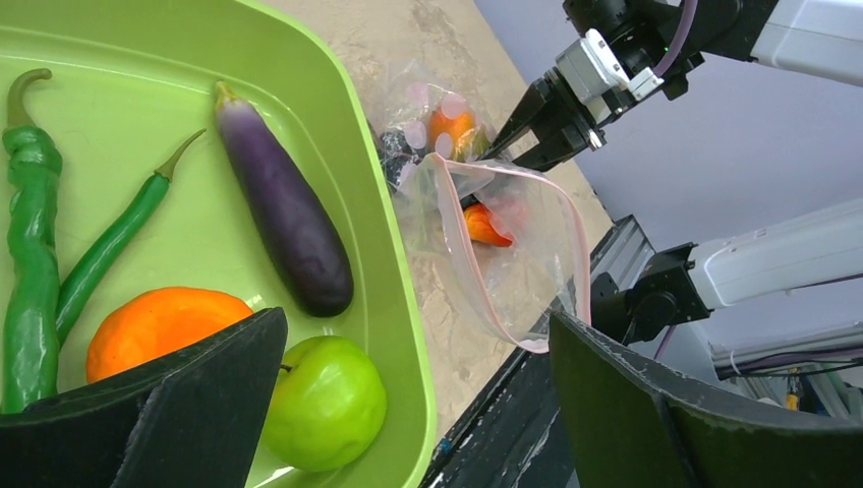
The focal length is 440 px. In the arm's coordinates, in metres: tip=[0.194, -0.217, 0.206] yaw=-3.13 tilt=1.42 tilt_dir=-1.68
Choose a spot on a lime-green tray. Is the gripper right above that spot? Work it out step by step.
Lime-green tray: at (135, 55)
Spot straight below the gripper: (244, 407)
Offset right in the picture ≈ -0.134 m
Offset up in the picture ≈ 0.227 m
Picture right, in the arm's axes = (cos(yaw), sin(yaw)) = (cos(-3.13), sin(-3.13)) = (-1.000, -0.012)
Picture up, in the arm's axes = (-sin(yaw), cos(yaw)) = (0.012, -1.000)
Move = offset right * picture right + offset up * picture up = -0.134 * (-1.000, -0.012) + 0.227 * (0.012, -1.000) = (0.137, -0.225) m
Goal = tip + move = (0.194, -0.217) + (0.137, -0.225) = (0.331, -0.442) m
Length of the move = sqrt(0.137^2 + (-0.225)^2) = 0.263 m
Lined up (within 0.02 m)? 0.263 >= 0.02, so no
